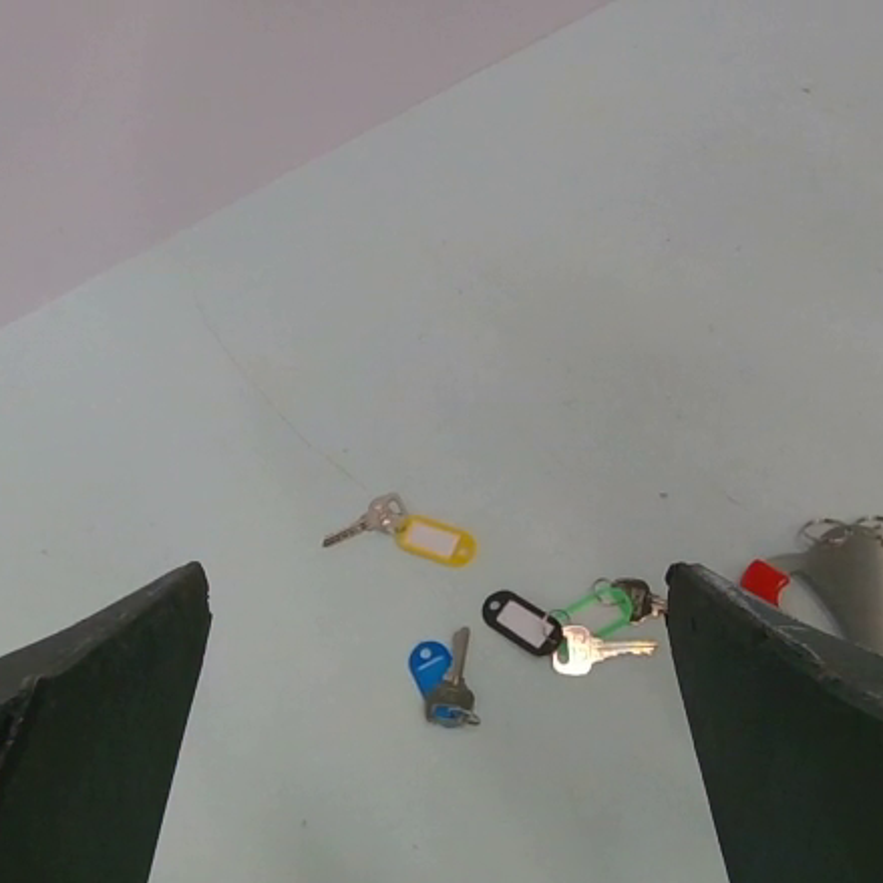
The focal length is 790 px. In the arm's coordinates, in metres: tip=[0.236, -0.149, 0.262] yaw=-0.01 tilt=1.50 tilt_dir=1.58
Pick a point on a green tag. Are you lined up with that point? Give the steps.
Green tag: at (600, 596)
Going straight down, the gripper lands at: (536, 848)
Error right in the picture ≈ 0.042 m
Error up in the picture ≈ 0.120 m
Picture right, in the arm's axes = (cos(yaw), sin(yaw)) = (cos(-0.01), sin(-0.01)) = (1.000, -0.010)
Picture up, in the arm's axes = (-sin(yaw), cos(yaw)) = (0.010, 1.000)
Move = error right * picture right + error up * picture up = 0.042 * (1.000, -0.010) + 0.120 * (0.010, 1.000) = (0.043, 0.120) m
Target = tip + move = (0.236, -0.149) + (0.043, 0.120) = (0.279, -0.029) m
Length of the move = sqrt(0.043^2 + 0.120^2) = 0.127 m
Lined up (within 0.02 m)? 0.127 >= 0.02, so no
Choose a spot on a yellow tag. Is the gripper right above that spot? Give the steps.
Yellow tag: at (431, 538)
Going straight down, the gripper lands at: (536, 848)
Error right in the picture ≈ -0.049 m
Error up in the picture ≈ 0.166 m
Picture right, in the arm's axes = (cos(yaw), sin(yaw)) = (cos(-0.01), sin(-0.01)) = (1.000, -0.010)
Picture up, in the arm's axes = (-sin(yaw), cos(yaw)) = (0.010, 1.000)
Move = error right * picture right + error up * picture up = -0.049 * (1.000, -0.010) + 0.166 * (0.010, 1.000) = (-0.047, 0.166) m
Target = tip + move = (0.236, -0.149) + (-0.047, 0.166) = (0.189, 0.017) m
Length of the move = sqrt((-0.047)^2 + 0.166^2) = 0.173 m
Lined up (within 0.02 m)? 0.173 >= 0.02, so no
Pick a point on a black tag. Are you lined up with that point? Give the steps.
Black tag: at (523, 620)
Going straight down, the gripper lands at: (536, 848)
Error right in the picture ≈ 0.002 m
Error up in the picture ≈ 0.109 m
Picture right, in the arm's axes = (cos(yaw), sin(yaw)) = (cos(-0.01), sin(-0.01)) = (1.000, -0.010)
Picture up, in the arm's axes = (-sin(yaw), cos(yaw)) = (0.010, 1.000)
Move = error right * picture right + error up * picture up = 0.002 * (1.000, -0.010) + 0.109 * (0.010, 1.000) = (0.003, 0.109) m
Target = tip + move = (0.236, -0.149) + (0.003, 0.109) = (0.239, -0.040) m
Length of the move = sqrt(0.003^2 + 0.109^2) = 0.109 m
Lined up (within 0.02 m)? 0.109 >= 0.02, so no
